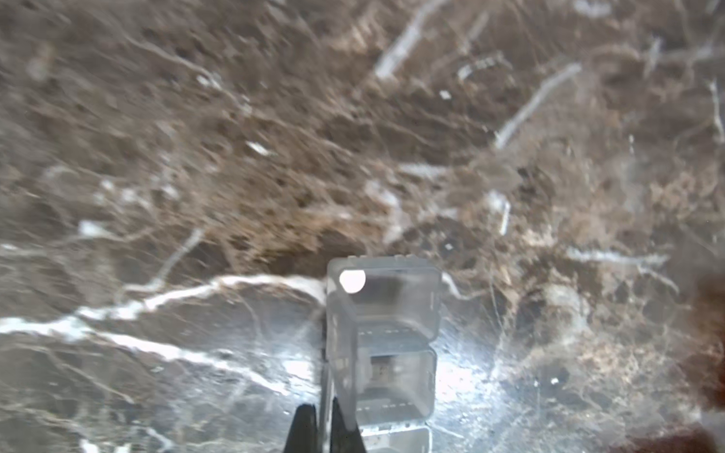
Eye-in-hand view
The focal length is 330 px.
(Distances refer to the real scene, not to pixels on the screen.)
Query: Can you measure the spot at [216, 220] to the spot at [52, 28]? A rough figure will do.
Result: About 8 centimetres.
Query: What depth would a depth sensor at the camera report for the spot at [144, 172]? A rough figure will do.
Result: About 11 centimetres.
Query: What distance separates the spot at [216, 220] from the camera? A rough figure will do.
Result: About 12 centimetres.
